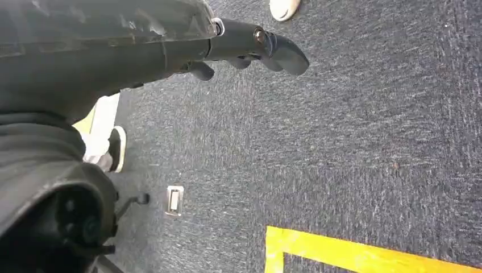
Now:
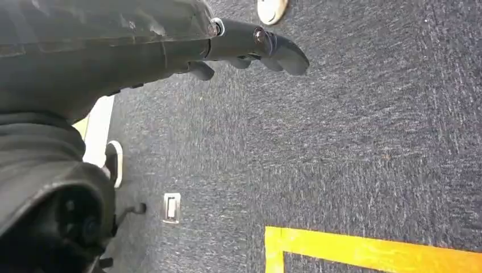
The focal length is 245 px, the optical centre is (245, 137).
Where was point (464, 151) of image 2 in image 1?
[476, 164]
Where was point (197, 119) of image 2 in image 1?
[203, 113]
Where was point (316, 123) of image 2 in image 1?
[324, 125]
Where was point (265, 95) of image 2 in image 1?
[273, 94]
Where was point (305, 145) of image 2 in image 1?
[311, 148]
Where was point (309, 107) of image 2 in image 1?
[318, 109]
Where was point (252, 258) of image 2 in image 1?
[252, 256]
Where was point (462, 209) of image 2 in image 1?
[470, 224]
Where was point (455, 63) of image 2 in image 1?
[474, 72]
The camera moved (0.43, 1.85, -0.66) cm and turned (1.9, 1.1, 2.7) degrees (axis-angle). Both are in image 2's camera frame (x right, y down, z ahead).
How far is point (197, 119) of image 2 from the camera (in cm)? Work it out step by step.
Match in image 1: (203, 113)
Lens distortion: small
Corrected for the turn = (203, 113) rotated by (-1.9, -1.1, -2.7) degrees = (197, 123)
Parallax in y = 123 − 119 = 4 px, too small to triangulate
Estimated depth ≈ 98.7 cm
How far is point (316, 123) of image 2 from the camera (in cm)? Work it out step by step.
Match in image 1: (324, 125)
Lens distortion: small
Corrected for the turn = (324, 125) rotated by (-1.9, -1.1, -2.7) degrees = (318, 130)
Parallax in y = 130 − 123 = 7 px, too small to triangulate
Estimated depth ≈ 63.3 cm
